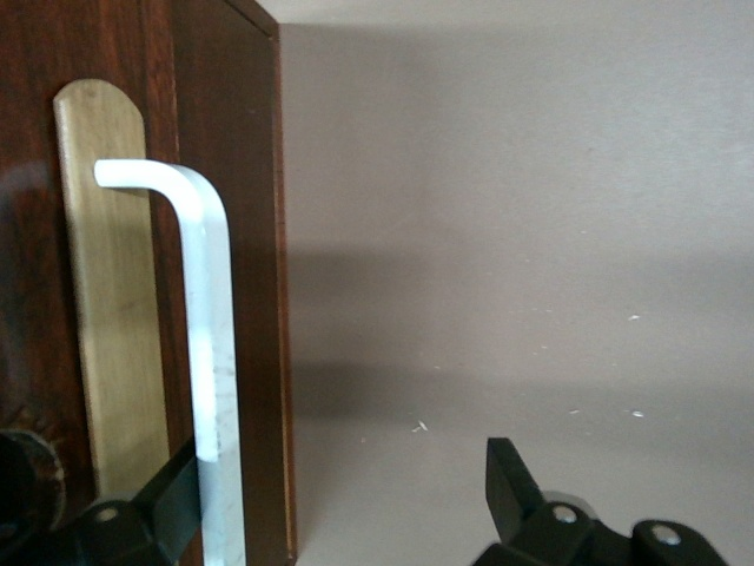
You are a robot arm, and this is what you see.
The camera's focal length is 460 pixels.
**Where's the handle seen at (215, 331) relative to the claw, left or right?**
left

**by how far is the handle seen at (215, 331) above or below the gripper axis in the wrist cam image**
5.3 centimetres up

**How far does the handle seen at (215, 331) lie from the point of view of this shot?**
~12.7 centimetres

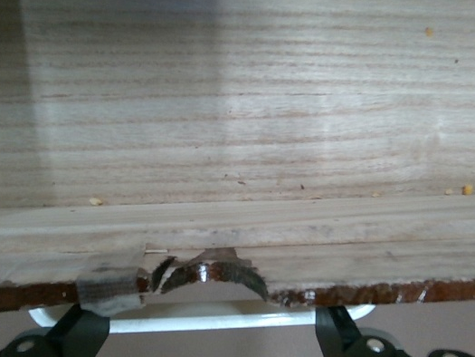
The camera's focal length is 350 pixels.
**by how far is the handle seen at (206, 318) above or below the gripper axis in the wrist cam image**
2.5 centimetres down

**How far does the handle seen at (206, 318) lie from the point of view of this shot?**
~20.2 centimetres

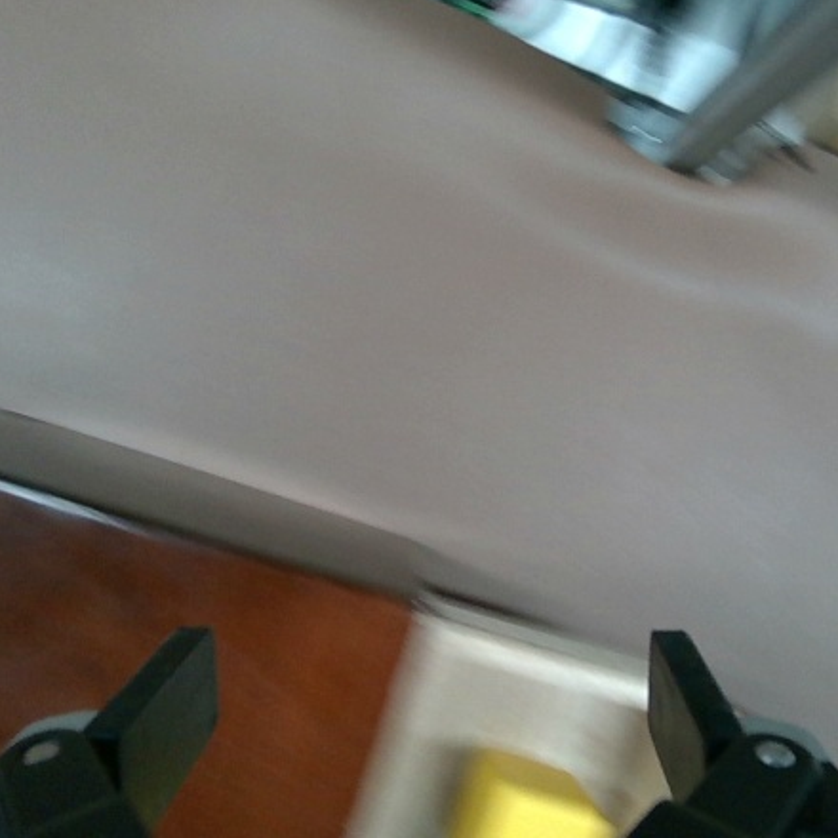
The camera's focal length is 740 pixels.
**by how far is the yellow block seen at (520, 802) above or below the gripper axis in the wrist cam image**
14.3 centimetres down

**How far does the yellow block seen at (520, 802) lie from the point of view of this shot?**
~33.7 centimetres

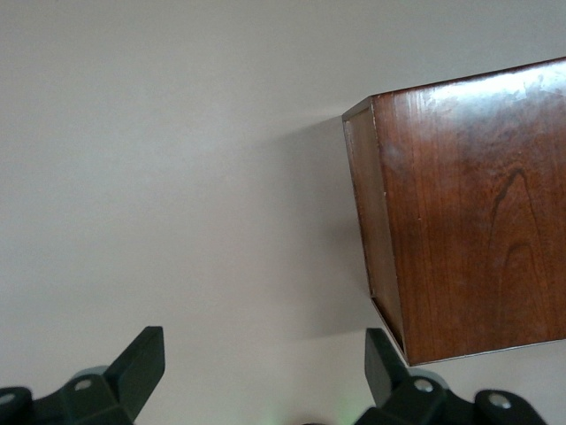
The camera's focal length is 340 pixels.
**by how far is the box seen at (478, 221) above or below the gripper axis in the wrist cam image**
3.4 centimetres up

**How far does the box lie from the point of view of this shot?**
~40.9 centimetres

